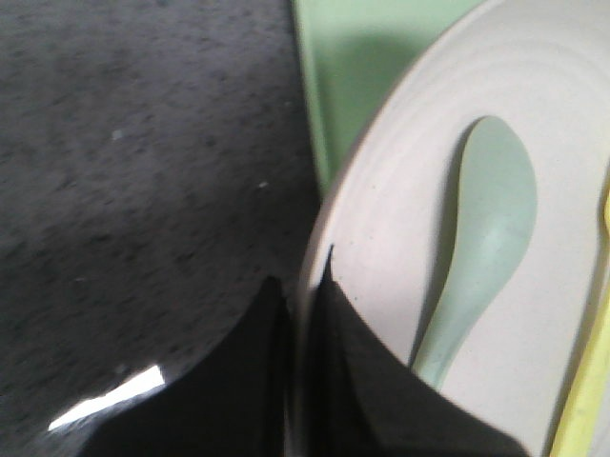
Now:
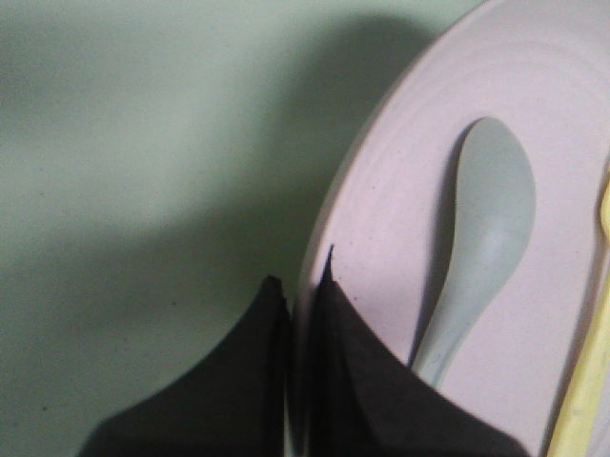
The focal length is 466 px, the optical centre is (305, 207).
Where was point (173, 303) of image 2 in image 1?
hidden
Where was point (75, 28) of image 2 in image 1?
out of view
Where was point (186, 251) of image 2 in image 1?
hidden
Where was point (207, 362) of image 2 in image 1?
on the gripper
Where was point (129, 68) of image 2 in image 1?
out of view
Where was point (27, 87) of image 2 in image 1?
out of view
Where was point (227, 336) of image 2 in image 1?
on the gripper
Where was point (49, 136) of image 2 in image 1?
out of view
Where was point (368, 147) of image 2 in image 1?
moved
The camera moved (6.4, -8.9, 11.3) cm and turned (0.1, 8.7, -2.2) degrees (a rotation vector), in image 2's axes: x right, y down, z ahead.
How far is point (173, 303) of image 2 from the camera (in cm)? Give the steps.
Match in image 1: hidden, so can't triangulate
Estimated depth ≈ 15.4 cm
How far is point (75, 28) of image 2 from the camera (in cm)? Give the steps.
Match in image 1: out of view, so can't triangulate
Estimated depth ≈ 14.6 cm
